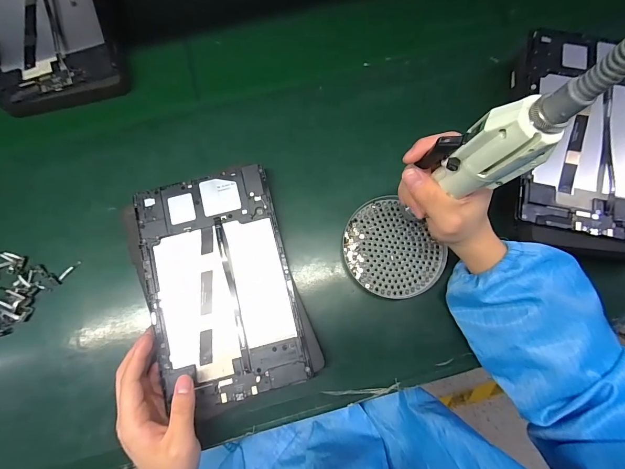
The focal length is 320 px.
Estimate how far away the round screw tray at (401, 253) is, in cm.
36.7
